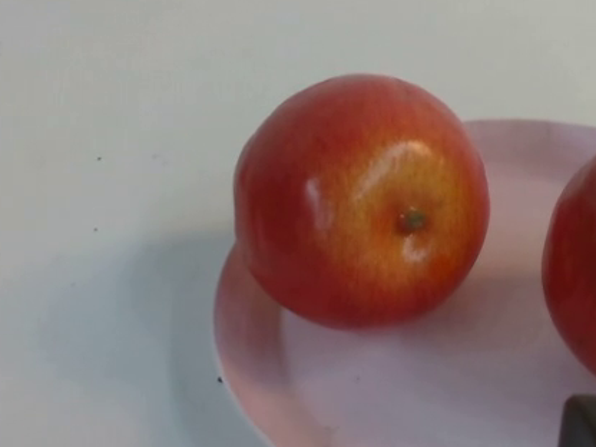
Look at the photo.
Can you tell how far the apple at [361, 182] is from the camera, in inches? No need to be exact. It's roughly 9 in from the lens.
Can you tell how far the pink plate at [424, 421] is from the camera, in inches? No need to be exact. It's roughly 10 in from the lens.
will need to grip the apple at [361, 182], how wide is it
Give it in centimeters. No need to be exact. Just about 7 cm.
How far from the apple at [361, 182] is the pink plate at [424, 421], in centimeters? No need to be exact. Straight line: 8 cm.
